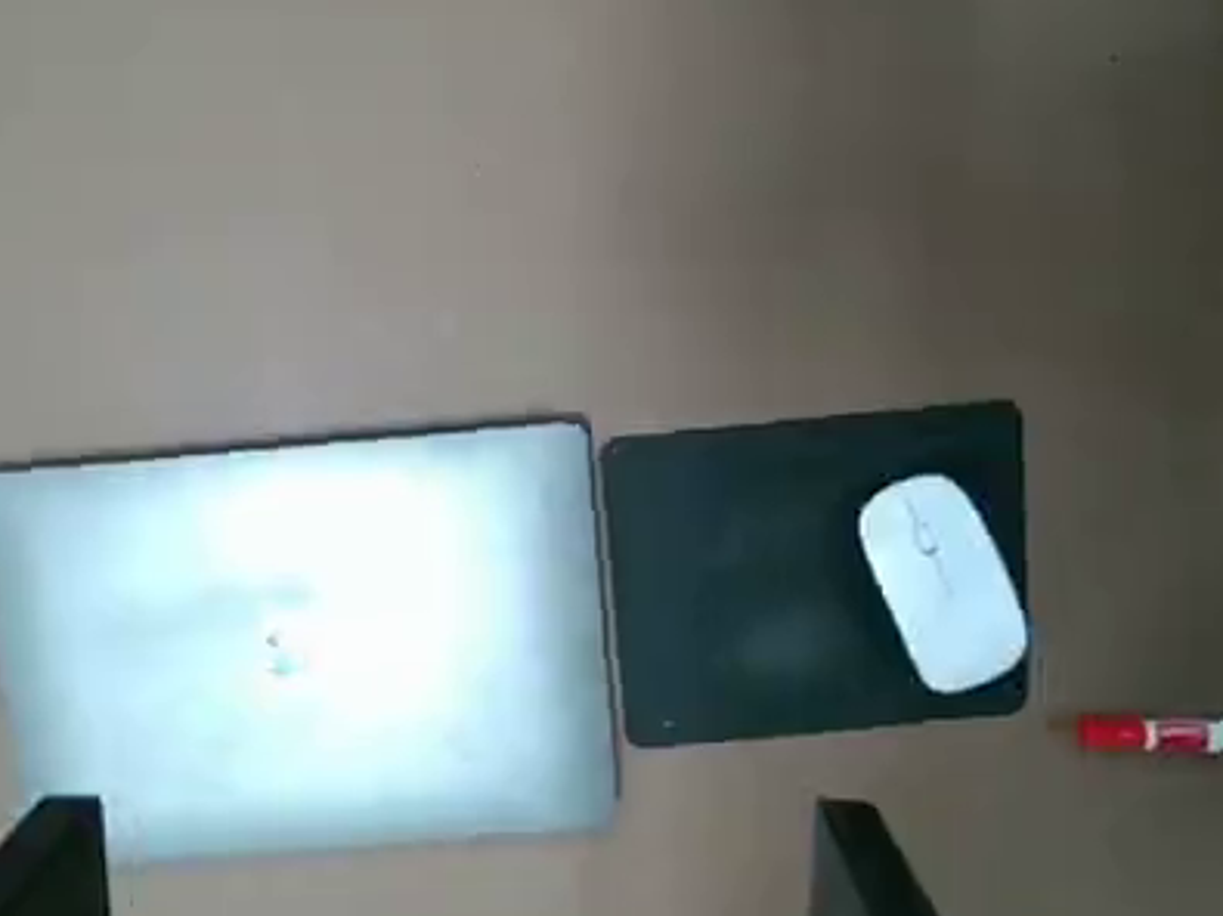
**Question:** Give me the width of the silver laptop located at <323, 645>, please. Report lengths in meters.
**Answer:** ~0.207 m

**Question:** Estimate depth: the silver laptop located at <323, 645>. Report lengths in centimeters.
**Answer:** ~59.9 cm

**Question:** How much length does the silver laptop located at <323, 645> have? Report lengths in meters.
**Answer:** ~0.304 m

